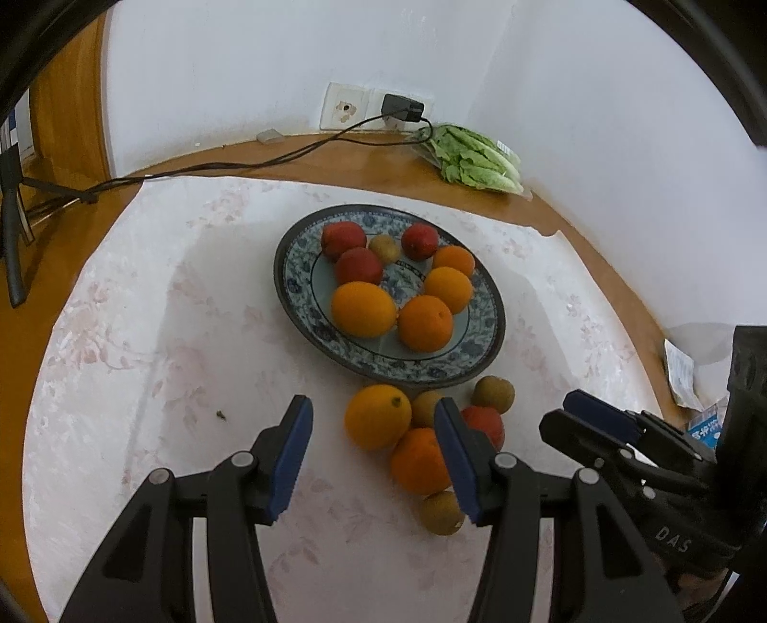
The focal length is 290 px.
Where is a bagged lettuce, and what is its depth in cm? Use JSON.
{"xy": [467, 156], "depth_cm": 39.3}
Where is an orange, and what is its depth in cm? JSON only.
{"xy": [424, 325], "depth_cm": 16.6}
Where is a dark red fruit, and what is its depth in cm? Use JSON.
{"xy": [419, 241], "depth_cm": 22.4}
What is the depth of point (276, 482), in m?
0.070
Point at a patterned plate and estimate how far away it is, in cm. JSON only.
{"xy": [305, 280], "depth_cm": 19.4}
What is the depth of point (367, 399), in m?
0.131
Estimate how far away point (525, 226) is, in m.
0.383
